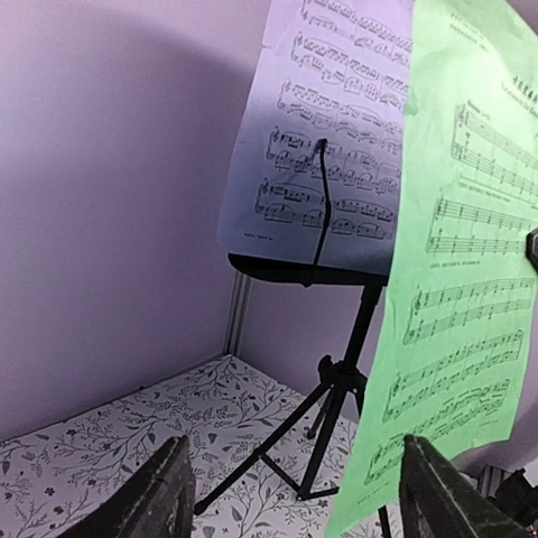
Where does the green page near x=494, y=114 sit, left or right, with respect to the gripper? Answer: Right.
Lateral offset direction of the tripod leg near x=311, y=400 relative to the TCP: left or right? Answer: Right.
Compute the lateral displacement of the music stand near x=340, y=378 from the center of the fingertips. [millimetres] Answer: Right 57 millimetres.
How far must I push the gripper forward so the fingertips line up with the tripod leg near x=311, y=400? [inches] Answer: 12.0 inches.
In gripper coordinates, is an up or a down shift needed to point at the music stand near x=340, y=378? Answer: Down.
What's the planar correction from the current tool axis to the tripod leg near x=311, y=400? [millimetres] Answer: Right 19 millimetres and down 292 millimetres.
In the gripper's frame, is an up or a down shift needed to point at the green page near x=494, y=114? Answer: Up.
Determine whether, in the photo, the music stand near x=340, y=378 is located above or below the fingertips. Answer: Above.
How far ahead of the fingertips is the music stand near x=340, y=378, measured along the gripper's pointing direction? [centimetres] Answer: 31.2 centimetres.
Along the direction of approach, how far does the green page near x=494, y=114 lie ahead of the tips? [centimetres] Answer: 12.1 centimetres.
